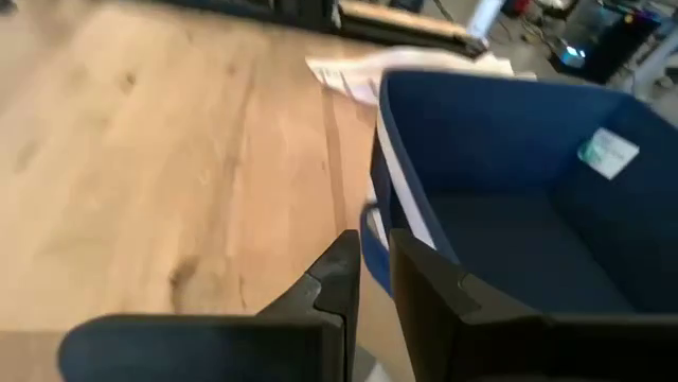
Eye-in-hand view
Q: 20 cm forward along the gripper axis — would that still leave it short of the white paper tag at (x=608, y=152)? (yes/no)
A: Yes.
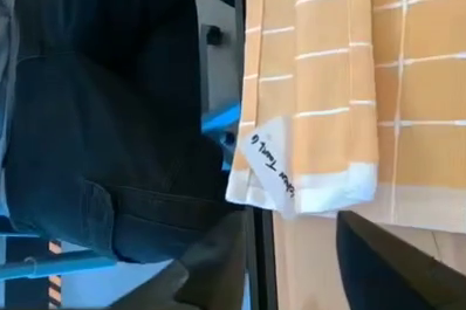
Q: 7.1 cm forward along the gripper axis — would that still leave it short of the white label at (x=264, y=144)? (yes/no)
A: Yes.
